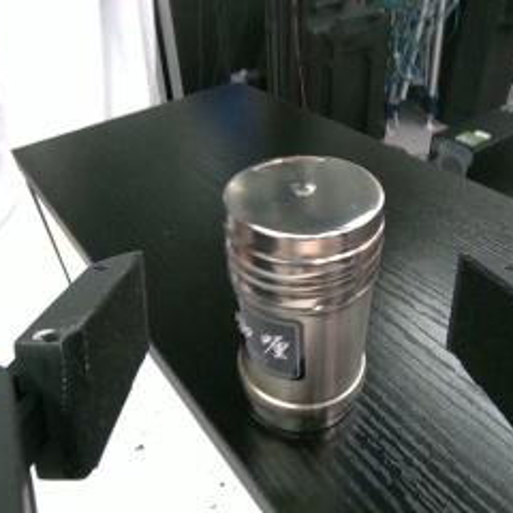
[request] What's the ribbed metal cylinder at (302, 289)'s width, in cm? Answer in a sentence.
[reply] To grasp the ribbed metal cylinder at (302, 289), the gripper must open about 3.6 cm.
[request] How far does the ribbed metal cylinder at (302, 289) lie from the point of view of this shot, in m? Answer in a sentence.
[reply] From where the picture was taken, the ribbed metal cylinder at (302, 289) is about 0.113 m away.
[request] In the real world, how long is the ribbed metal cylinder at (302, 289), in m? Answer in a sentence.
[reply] From one end to the other, the ribbed metal cylinder at (302, 289) is roughly 0.087 m.
